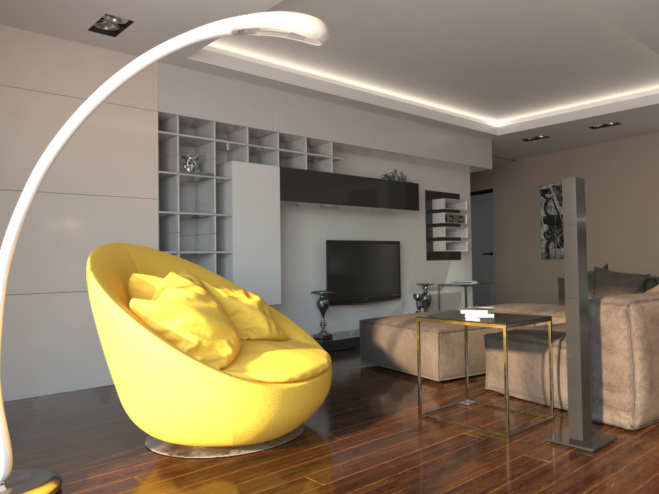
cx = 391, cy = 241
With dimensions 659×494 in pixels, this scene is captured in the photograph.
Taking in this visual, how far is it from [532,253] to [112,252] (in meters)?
7.22

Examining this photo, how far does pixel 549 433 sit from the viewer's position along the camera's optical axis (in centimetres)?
286

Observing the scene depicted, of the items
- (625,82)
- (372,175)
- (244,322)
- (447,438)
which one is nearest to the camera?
(447,438)

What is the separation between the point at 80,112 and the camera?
2127mm

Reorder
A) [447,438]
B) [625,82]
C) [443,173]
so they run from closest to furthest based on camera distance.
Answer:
[447,438], [625,82], [443,173]

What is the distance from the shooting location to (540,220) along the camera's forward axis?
8950 millimetres

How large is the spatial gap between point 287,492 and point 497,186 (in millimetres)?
8063

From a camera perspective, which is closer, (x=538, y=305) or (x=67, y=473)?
(x=67, y=473)

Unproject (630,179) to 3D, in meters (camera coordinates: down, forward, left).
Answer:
(-0.85, 7.70, -3.25)

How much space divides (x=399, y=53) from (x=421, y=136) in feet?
5.99

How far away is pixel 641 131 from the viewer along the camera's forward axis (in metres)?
7.35

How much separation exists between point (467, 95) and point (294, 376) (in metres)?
4.48

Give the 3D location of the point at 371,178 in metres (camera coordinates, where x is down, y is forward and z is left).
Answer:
(-0.68, 6.10, 0.22)

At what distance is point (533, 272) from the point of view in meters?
9.06

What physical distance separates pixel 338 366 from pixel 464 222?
3.38 metres

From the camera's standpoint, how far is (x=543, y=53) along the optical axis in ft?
16.4

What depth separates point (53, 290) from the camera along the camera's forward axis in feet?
12.9

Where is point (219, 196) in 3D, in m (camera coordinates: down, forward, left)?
(-0.40, 5.09, 1.55)

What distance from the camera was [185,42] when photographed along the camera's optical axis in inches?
81.4

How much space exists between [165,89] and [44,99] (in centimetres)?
88

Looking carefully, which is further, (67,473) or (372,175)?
(372,175)

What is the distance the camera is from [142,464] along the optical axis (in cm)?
251

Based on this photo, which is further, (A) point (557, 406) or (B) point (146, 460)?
(A) point (557, 406)
